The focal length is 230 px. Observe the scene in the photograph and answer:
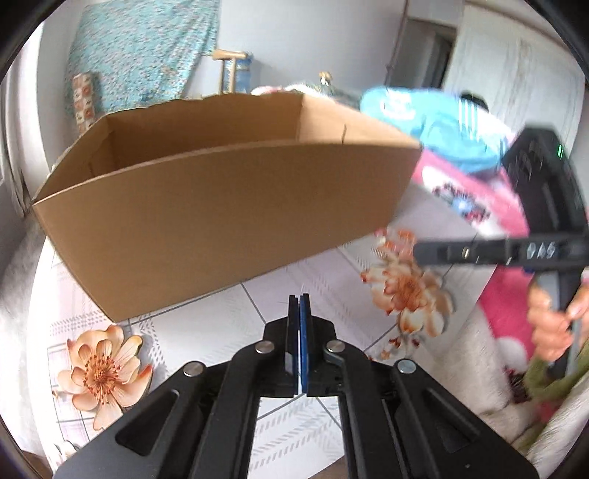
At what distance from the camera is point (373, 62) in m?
1.738

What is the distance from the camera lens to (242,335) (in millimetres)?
144

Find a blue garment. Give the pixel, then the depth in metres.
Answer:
(442,125), 0.501 metres

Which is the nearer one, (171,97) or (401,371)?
(401,371)

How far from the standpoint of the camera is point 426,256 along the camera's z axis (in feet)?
0.443

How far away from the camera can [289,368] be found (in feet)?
0.232

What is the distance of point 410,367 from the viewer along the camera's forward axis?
0.202 ft

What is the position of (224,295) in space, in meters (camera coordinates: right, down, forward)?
(-0.053, 0.036, 0.163)

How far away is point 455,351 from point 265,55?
2.247m

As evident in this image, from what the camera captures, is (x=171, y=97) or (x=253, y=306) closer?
(x=253, y=306)

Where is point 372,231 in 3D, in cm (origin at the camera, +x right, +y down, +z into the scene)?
(8.4, -1.9, 23.5)

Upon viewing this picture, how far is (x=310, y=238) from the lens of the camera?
18.1cm

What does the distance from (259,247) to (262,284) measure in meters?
0.037

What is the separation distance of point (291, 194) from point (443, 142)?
64.7cm

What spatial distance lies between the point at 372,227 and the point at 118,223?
220 millimetres

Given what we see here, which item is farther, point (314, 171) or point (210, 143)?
point (210, 143)

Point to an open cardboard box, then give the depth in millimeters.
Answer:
(221, 206), 112 millimeters

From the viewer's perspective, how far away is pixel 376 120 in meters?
0.208

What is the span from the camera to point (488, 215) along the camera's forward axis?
28.7 centimetres
